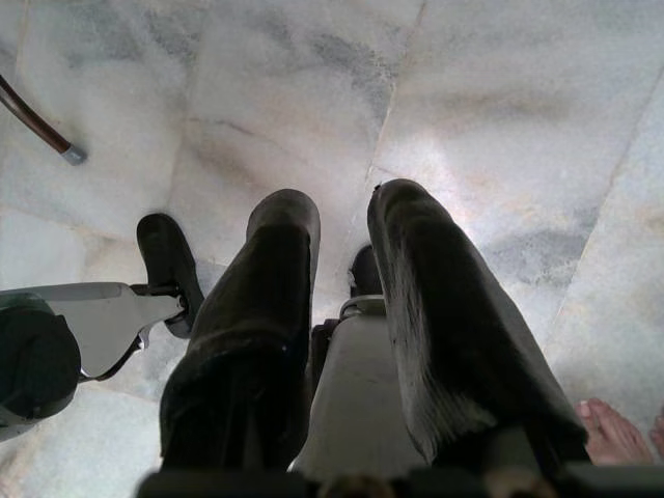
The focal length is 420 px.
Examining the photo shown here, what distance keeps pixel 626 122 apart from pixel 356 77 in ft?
1.232

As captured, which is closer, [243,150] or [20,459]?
[243,150]

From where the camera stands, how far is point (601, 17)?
0.555 metres

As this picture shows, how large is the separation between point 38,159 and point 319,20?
475mm

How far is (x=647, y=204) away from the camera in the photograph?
582mm

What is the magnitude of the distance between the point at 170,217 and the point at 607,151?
63.6 cm

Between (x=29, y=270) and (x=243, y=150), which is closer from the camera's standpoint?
(x=243, y=150)

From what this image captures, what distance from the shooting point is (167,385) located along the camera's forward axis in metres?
0.077

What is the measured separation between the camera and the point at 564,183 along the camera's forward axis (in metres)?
0.587

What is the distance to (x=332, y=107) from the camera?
598 mm

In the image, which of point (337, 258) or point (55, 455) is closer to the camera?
point (337, 258)

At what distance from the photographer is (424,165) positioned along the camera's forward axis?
59.8cm

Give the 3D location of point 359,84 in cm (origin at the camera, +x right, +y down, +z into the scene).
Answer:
(4.1, -22.6, 59.1)

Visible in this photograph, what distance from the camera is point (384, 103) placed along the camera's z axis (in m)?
0.591

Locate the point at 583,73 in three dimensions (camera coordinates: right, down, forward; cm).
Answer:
(34.4, -23.3, 56.5)

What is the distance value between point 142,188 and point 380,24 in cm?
42.2

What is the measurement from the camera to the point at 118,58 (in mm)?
616

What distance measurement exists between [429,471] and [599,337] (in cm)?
68.2

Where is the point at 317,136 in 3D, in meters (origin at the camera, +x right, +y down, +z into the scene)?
(-0.018, -0.156, 0.605)

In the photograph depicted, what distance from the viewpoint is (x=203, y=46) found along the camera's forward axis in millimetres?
603

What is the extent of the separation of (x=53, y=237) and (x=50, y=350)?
0.416 m
